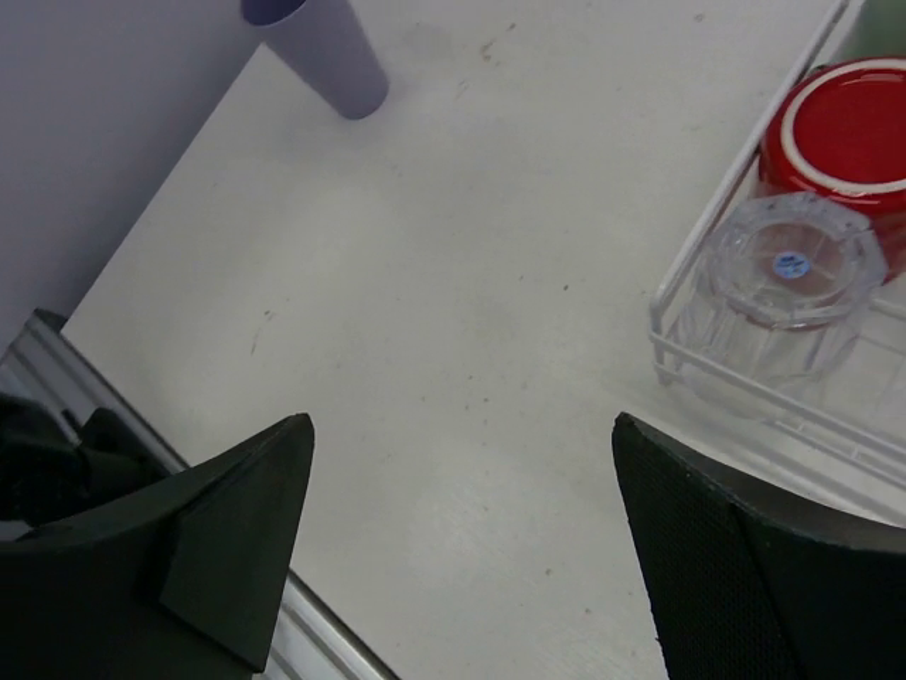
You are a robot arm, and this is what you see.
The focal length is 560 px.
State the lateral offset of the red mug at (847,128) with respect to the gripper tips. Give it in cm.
For the red mug at (847,128): 17 cm to the right.

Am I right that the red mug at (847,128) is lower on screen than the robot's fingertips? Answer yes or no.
No.

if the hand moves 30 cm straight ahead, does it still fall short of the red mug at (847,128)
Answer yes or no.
no

